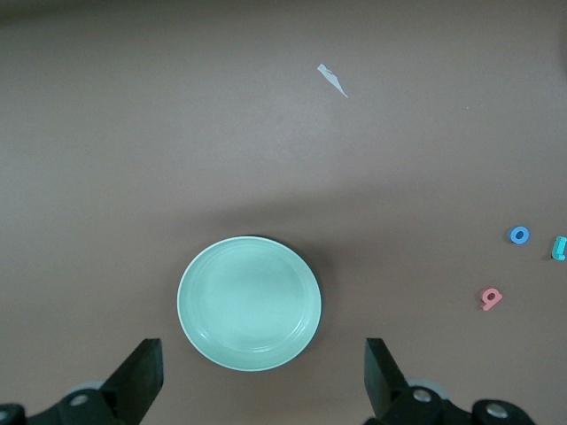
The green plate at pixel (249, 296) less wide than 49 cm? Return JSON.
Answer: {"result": true}
